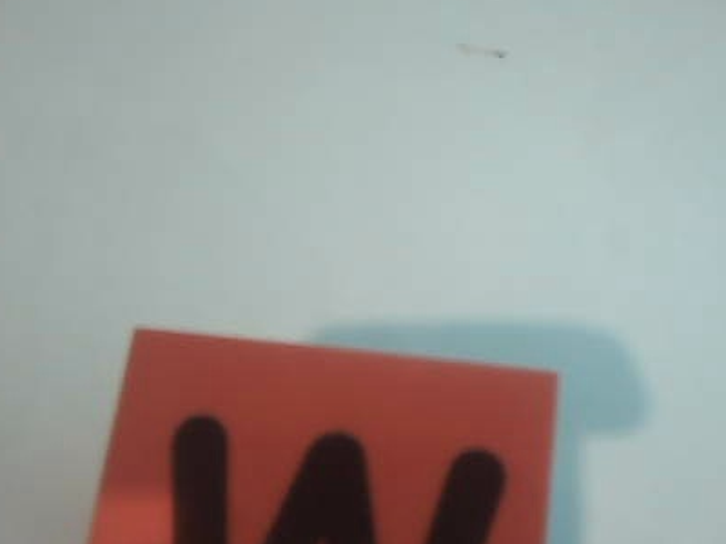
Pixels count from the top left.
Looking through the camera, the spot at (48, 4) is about 0.254 m away.
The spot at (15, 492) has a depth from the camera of 0.207 m.
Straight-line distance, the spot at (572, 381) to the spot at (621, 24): 0.098 m.
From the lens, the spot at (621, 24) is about 0.222 m away.
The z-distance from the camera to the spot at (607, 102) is 0.216 m.
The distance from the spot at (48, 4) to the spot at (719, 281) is 0.205 m.
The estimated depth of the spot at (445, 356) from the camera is 0.201 m.
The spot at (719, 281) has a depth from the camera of 0.196 m.
